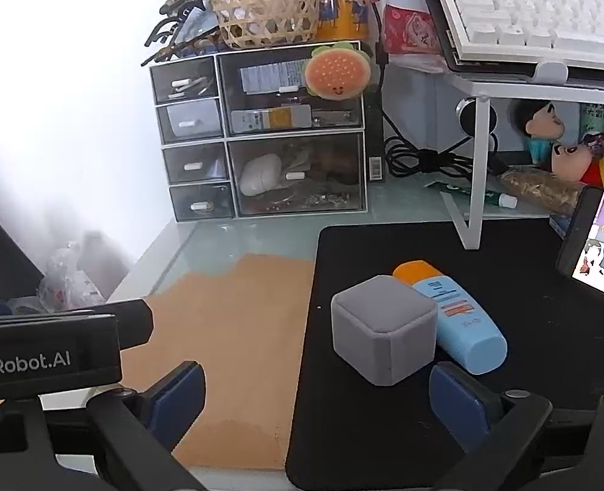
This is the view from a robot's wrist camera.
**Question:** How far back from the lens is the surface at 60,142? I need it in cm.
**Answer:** ~66.0 centimetres

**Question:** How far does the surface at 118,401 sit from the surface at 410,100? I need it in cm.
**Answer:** ~57.8 centimetres

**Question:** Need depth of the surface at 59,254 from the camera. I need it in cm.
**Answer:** ~64.7 centimetres

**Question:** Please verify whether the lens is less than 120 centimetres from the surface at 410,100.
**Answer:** yep

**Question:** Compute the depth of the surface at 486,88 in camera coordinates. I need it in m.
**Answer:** ~0.320 metres

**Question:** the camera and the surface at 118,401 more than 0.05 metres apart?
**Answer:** yep

